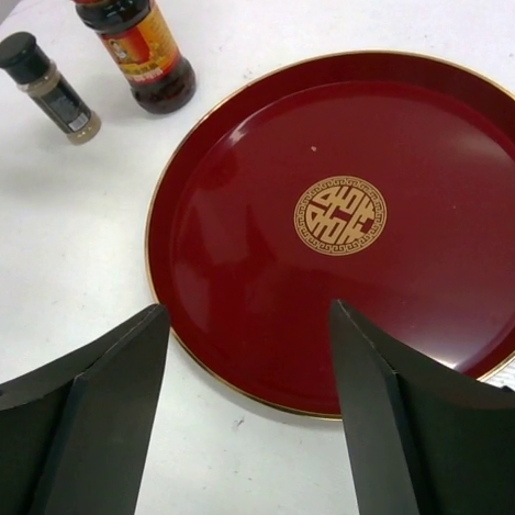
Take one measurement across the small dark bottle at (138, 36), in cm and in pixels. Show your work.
Physical size ≈ 5.6 cm
Edges: (111, 55), (164, 19)
Size in pixels = √((164 − 111)² + (55 − 19)²) = 64 px
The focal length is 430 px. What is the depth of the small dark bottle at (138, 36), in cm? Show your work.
Depth = focal length × physical size ÷ size in pixels = 430 × 5.6 ÷ 64 = 37.6 cm
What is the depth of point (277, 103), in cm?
39.9
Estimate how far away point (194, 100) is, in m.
0.434
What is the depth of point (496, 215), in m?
0.300
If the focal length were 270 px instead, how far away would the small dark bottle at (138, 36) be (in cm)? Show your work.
Depth = focal length × physical size ÷ size in pixels = 270 × 5.6 ÷ 64 = 23.6 cm
